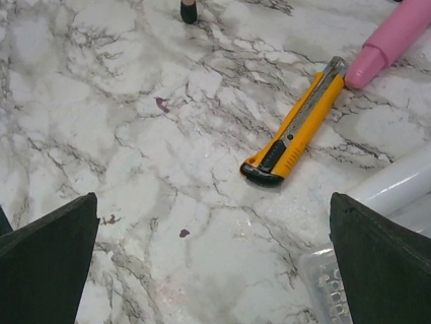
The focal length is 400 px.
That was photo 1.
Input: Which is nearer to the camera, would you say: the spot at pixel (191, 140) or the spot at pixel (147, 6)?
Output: the spot at pixel (191, 140)
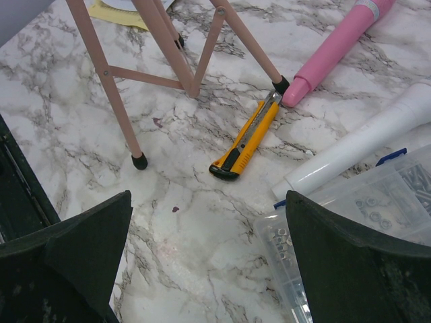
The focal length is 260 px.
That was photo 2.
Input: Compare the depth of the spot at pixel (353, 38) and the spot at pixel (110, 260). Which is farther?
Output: the spot at pixel (353, 38)
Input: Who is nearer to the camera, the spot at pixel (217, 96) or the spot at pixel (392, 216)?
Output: the spot at pixel (392, 216)
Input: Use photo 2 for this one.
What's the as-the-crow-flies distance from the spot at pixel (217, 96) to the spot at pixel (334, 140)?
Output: 18.1 cm
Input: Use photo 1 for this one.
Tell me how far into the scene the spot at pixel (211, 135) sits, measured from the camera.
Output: 39.7 cm
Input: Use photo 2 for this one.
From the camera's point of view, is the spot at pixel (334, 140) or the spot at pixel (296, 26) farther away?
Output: the spot at pixel (296, 26)
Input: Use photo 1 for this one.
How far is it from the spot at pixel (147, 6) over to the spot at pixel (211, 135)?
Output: 21.7 cm
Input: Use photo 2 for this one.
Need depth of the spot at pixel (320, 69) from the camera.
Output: 34.2 cm
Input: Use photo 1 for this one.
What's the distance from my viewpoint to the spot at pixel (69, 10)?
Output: 54.9 cm
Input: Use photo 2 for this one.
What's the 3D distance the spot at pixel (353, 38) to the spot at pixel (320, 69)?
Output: 6.6 cm
